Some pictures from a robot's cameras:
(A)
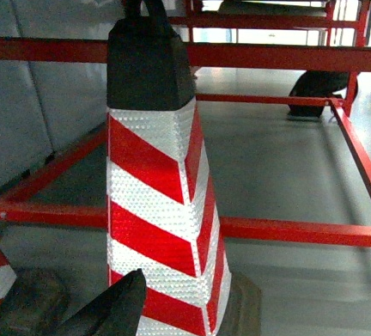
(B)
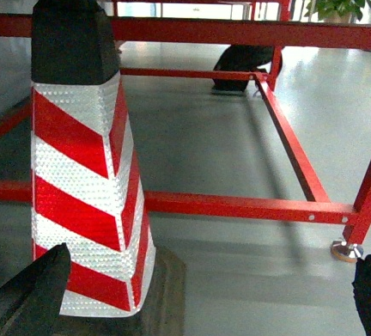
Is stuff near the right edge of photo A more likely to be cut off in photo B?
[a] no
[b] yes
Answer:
a
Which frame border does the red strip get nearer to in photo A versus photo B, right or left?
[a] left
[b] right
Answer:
b
